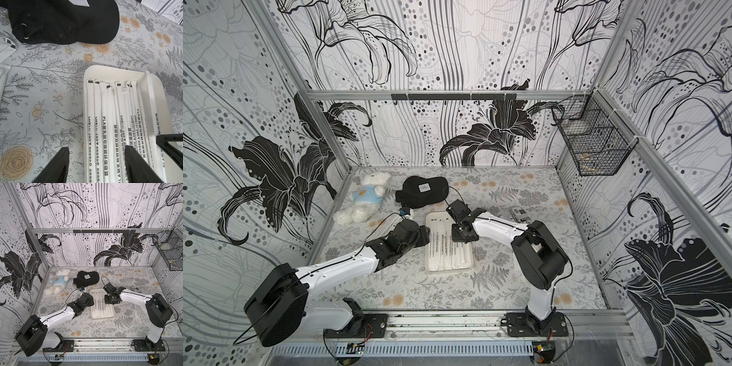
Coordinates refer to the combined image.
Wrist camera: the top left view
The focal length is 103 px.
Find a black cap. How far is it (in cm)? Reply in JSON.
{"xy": [65, 20], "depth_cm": 18.3}
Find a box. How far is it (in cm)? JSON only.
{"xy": [114, 128], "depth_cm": 19.5}
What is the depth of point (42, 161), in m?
0.150
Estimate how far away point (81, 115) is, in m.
0.189
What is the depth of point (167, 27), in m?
0.399
